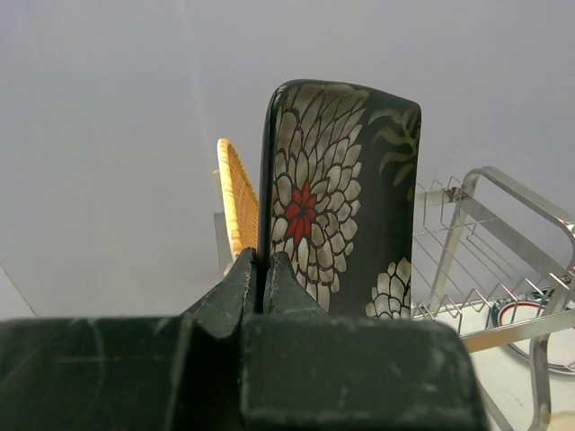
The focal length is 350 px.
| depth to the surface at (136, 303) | 0.694 m |
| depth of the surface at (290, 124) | 0.145 m |
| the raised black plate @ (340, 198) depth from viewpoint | 0.197 m |
